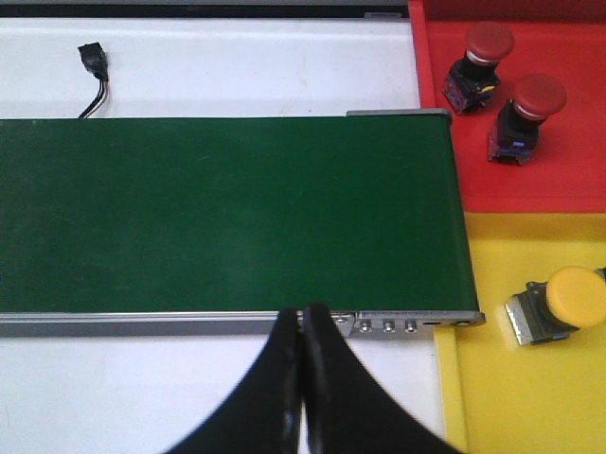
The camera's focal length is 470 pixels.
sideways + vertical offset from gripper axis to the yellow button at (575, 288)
Right 16.3 cm and down 7.1 cm.
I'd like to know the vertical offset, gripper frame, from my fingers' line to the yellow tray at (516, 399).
Down 16.5 cm.
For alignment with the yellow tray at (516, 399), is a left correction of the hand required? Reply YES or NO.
NO.
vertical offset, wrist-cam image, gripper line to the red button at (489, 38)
Up 7.2 cm.
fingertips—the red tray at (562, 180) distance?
36.6 cm.
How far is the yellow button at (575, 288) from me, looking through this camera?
28.6 cm.
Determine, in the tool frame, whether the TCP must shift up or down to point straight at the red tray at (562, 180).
Down.
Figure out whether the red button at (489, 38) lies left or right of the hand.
Right.
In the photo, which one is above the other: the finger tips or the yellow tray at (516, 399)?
The finger tips.
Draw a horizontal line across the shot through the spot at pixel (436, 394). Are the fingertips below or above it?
Above.
